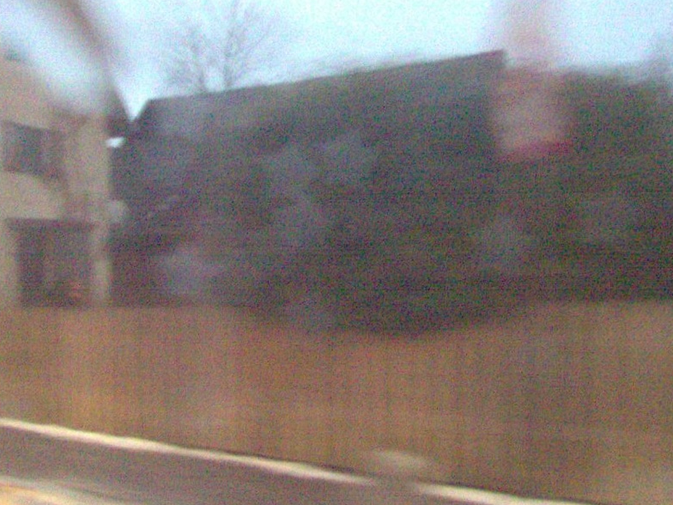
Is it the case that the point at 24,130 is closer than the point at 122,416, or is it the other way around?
the point at 122,416

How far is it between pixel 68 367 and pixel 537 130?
16.9ft

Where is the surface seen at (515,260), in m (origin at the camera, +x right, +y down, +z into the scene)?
(1.16, 0.06, 5.75)

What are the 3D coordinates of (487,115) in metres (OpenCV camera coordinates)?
(0.98, -0.87, 5.85)

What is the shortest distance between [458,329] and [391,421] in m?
0.88

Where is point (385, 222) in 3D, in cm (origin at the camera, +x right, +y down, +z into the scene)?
(32, -19, 592)

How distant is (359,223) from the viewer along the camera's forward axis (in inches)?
240

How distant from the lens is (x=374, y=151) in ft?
19.9

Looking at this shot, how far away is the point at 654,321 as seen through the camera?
5239 mm

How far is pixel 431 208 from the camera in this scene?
583cm

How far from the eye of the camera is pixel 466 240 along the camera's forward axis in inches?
226

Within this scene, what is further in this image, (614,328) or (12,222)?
(12,222)

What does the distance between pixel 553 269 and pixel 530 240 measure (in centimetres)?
25

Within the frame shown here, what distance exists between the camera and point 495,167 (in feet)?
18.8

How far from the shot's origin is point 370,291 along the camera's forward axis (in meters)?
6.07

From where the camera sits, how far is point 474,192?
5782 millimetres

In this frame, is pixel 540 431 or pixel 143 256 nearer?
pixel 540 431

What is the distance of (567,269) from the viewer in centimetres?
574

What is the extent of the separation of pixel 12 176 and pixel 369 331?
638 inches

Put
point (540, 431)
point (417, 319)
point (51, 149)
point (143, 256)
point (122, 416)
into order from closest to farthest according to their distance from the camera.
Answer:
point (540, 431) → point (417, 319) → point (122, 416) → point (51, 149) → point (143, 256)

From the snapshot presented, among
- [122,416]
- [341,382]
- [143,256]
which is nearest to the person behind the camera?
[341,382]

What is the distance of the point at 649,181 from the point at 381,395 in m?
2.26

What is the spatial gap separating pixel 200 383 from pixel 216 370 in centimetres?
20
